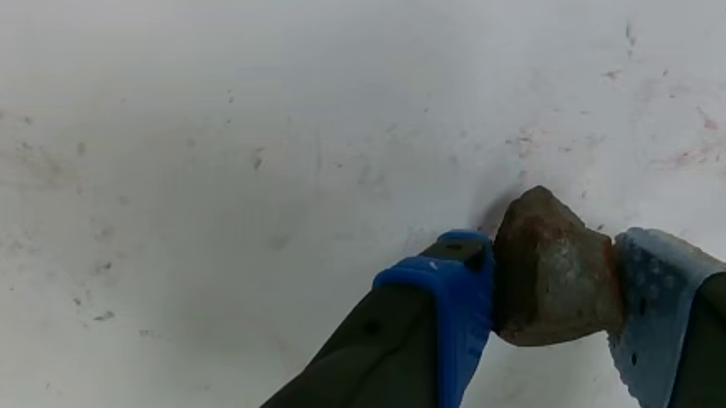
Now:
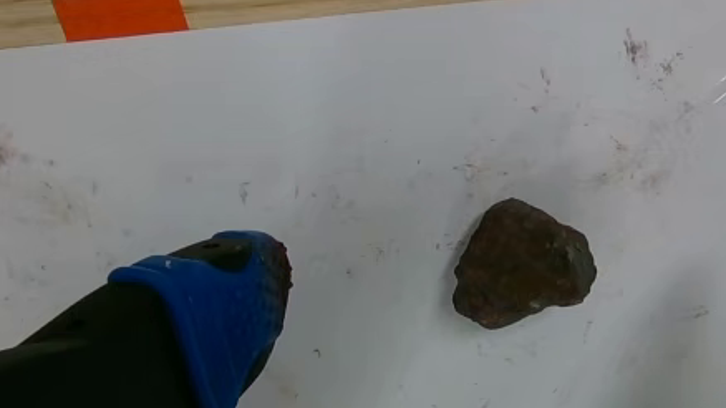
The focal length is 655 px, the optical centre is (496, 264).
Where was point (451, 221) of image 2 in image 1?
[498, 201]
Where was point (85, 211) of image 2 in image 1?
[73, 175]
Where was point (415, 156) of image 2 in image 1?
[460, 126]
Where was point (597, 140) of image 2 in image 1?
[683, 115]
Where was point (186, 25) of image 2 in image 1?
out of view
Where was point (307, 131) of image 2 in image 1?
[332, 93]
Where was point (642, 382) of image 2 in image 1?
hidden
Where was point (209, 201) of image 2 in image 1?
[216, 169]
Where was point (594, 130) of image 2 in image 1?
[681, 103]
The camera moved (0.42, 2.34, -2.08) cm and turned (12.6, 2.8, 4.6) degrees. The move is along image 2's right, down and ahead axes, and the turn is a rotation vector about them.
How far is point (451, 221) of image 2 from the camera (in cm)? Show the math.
Same point in image 1: (498, 201)
Lens distortion: small
With the camera's turn undone = (498, 201) rotated by (-12.6, -2.8, -4.6) degrees = (467, 347)
Parallax in y = 347 − 221 = 126 px
Pixels from centre = 347 − 264 = 83 px
Depth = (focal length × move down − pixels from centre × move ahead) ÷ parallax = (655 × 2.34 − 83 × (-2.08)) ÷ 126 = (1532.7 − (-172.64)) ÷ 126 = 1705.34 ÷ 126 = 13.5 cm
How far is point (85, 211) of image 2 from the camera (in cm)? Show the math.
Same point in image 1: (73, 175)
Lens distortion: small
With the camera's turn undone = (73, 175) rotated by (-12.6, -2.8, -4.6) degrees = (26, 356)
Parallax in y = 356 − 211 = 145 px
Pixels from centre = 356 − 264 = 92 px
Depth = (focal length × move down − pixels from centre × move ahead) ÷ parallax = (655 × 2.34 − 92 × (-2.08)) ÷ 145 = (1532.7 − (-191.36)) ÷ 145 = 1724.06 ÷ 145 = 11.9 cm
